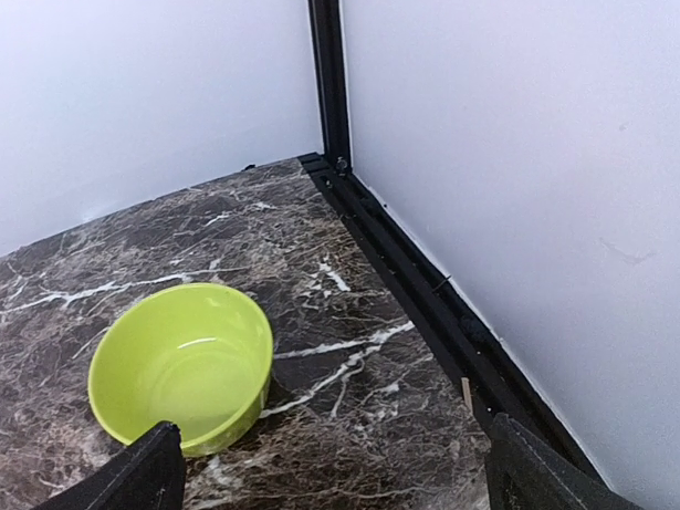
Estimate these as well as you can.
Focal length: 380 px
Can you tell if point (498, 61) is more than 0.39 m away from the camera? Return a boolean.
false
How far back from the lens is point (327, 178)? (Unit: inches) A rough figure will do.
The camera is 18 in from point (327, 178).
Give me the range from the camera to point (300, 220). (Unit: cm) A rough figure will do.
Somewhere near 37 cm.
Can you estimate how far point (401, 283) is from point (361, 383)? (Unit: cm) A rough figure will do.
It comes to 11 cm.
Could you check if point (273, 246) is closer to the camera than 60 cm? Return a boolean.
true
